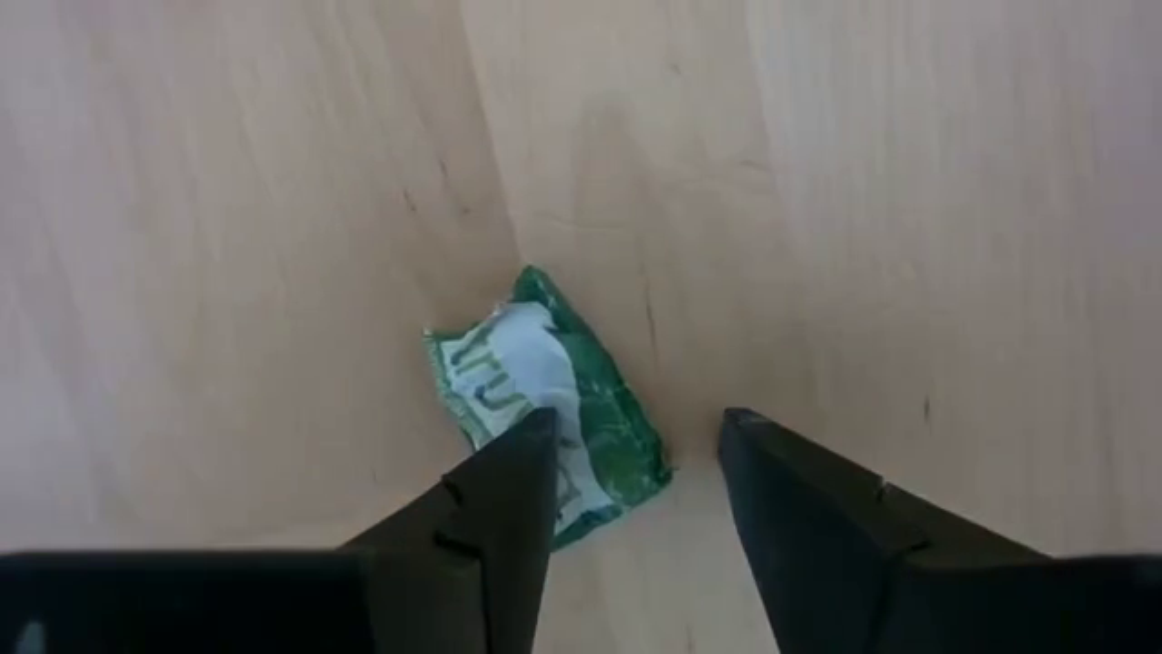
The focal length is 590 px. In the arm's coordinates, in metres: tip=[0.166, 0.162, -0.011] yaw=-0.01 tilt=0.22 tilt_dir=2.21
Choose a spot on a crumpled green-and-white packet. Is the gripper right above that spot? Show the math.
Crumpled green-and-white packet: at (571, 386)
Going straight down, the gripper lands at: (640, 430)
Offset right in the picture: about -0.012 m
Offset up in the picture: about 0.010 m
Picture right, in the arm's axes = (cos(yaw), sin(yaw)) = (cos(-0.01), sin(-0.01)) = (1.000, -0.010)
Picture up, in the arm's axes = (-sin(yaw), cos(yaw)) = (0.010, 1.000)
Move = offset right * picture right + offset up * picture up = -0.012 * (1.000, -0.010) + 0.010 * (0.010, 1.000) = (-0.012, 0.010) m
Goal = tip + move = (0.166, 0.162) + (-0.012, 0.010) = (0.154, 0.172) m
Distance to move = sqrt((-0.012)^2 + 0.010^2) = 0.016 m
Lined up (within 0.02 m)? 0.016 < 0.02, so yes
